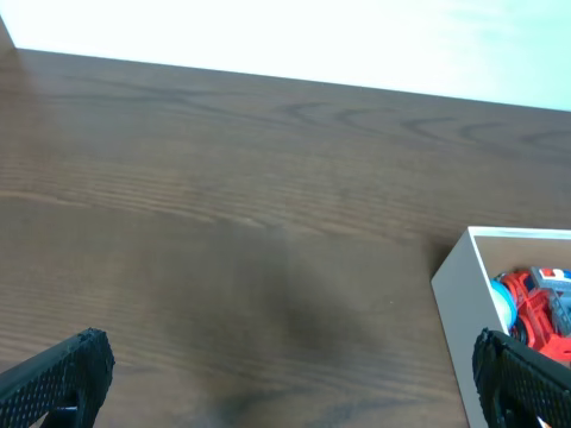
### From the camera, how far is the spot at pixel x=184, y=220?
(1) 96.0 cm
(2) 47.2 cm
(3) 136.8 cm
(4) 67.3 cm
(2) 47.2 cm

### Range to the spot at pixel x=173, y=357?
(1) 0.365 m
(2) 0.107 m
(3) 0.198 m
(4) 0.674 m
(1) 0.365 m

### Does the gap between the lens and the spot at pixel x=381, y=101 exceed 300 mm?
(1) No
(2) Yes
(2) Yes

